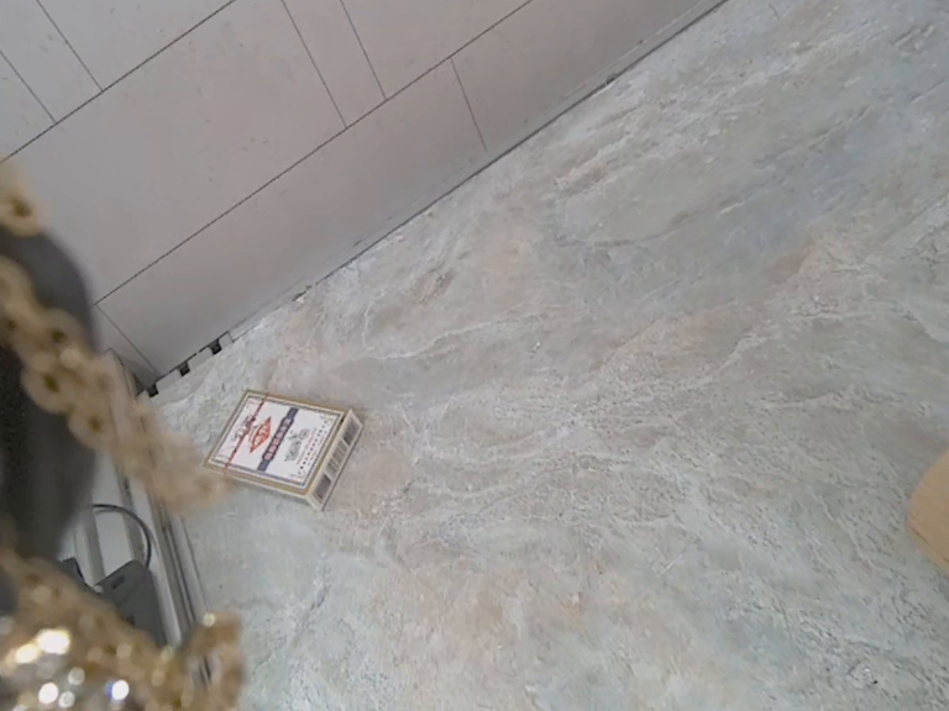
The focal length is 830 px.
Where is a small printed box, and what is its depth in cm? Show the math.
Location: (288, 441)
Endpoints: (269, 488), (299, 400)
Span in the image = sqrt((299 - 269)^2 + (488 - 400)^2) = 93 px
Actual span ≈ 5.8 cm
Depth = focal length * actual span / span in the image = 830 * 5.8 / 93 = 51.8 cm
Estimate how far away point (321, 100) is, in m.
0.649
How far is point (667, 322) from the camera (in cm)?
49.0
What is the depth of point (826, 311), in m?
0.453
